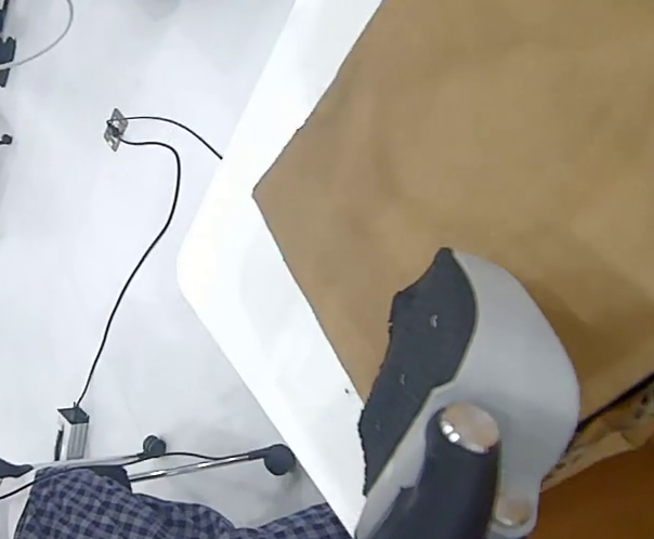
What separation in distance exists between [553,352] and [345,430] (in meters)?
0.268

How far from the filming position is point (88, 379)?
1753 mm

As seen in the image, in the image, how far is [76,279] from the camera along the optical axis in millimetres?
1831

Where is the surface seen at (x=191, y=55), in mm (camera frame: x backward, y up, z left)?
(-1443, 616, 388)

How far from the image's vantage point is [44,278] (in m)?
1.999

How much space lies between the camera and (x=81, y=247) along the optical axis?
1820mm

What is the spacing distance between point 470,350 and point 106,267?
1.792 meters

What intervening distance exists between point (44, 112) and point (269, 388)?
7.214 ft

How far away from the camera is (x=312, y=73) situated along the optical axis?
1.143 feet

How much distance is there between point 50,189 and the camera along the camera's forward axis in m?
2.004

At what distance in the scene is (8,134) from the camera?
7.569 feet

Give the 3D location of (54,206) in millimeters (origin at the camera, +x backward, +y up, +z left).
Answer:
(-1973, 263, 1132)

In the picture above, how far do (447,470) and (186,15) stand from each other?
5.377ft

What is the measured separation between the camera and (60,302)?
1902mm

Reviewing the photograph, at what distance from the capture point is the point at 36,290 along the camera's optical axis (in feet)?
6.726

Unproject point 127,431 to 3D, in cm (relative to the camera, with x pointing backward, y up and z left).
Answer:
(-158.0, -53.3, 64.1)
